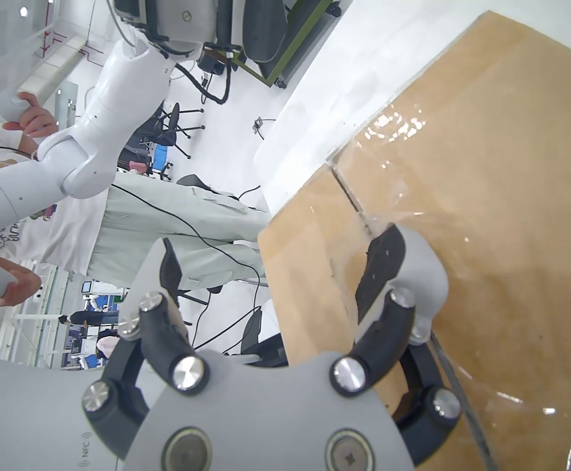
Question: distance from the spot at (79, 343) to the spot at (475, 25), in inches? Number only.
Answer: 197.1

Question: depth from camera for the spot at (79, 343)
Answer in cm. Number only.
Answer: 320.9

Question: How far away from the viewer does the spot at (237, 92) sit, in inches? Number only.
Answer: 83.8

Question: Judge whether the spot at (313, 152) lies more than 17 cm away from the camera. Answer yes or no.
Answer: yes

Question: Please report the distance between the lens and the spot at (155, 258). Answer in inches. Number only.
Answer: 3.7

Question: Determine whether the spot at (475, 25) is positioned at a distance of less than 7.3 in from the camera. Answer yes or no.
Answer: yes

